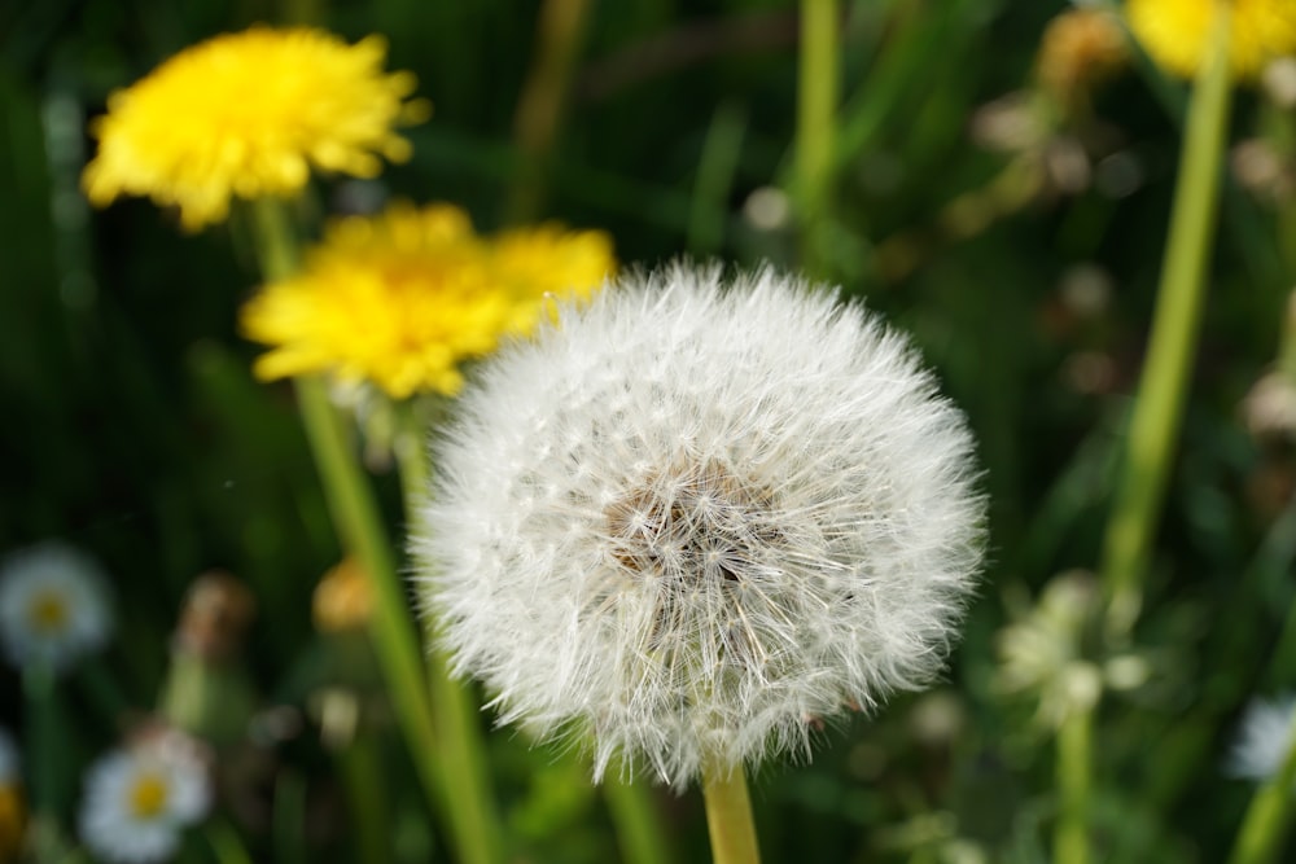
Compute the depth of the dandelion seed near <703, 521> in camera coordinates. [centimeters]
Depth: 17.6 cm.
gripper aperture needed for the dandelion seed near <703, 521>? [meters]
Maybe 0.044 m.
